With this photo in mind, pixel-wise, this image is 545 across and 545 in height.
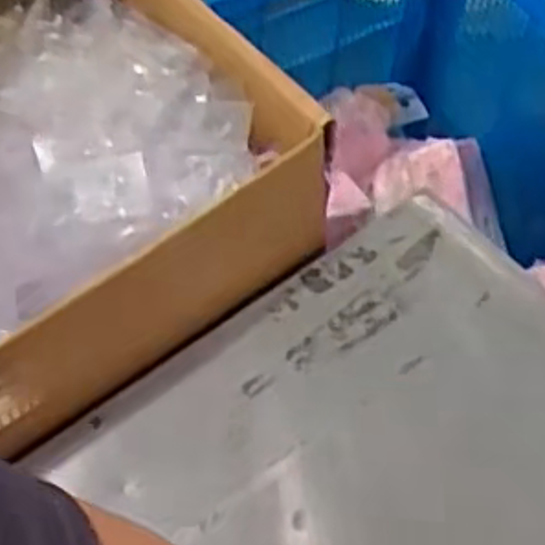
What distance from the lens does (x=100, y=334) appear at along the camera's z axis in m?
0.810

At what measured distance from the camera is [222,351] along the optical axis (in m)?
0.766

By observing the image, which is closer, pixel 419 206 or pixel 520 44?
pixel 419 206

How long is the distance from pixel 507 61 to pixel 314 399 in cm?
112.0

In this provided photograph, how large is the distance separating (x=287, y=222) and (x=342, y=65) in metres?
0.980

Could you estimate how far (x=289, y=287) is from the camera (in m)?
0.803

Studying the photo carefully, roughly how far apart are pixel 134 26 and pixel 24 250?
23.4 centimetres

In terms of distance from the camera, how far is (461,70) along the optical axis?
1.758m

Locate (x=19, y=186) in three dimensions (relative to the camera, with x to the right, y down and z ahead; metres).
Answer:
(-0.201, -0.068, 0.802)

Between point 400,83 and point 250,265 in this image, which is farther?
point 400,83

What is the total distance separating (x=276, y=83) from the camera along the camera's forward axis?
0.789 meters

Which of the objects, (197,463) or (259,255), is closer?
(197,463)

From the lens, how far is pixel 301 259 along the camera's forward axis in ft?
2.690

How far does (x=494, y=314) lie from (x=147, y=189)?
0.935 ft

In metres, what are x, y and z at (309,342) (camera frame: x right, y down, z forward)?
(0.028, 0.053, 0.781)

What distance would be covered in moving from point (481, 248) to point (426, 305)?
0.248 ft

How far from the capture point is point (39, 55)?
858 mm

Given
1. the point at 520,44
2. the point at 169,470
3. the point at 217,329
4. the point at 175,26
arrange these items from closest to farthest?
the point at 169,470 → the point at 217,329 → the point at 175,26 → the point at 520,44

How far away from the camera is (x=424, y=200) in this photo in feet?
2.860

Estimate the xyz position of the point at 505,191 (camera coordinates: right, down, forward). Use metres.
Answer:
(0.414, -0.144, 1.848)

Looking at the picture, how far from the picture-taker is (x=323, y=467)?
70.9 cm

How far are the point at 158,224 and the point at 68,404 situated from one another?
152 millimetres

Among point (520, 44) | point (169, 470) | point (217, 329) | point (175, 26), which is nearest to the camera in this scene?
point (169, 470)
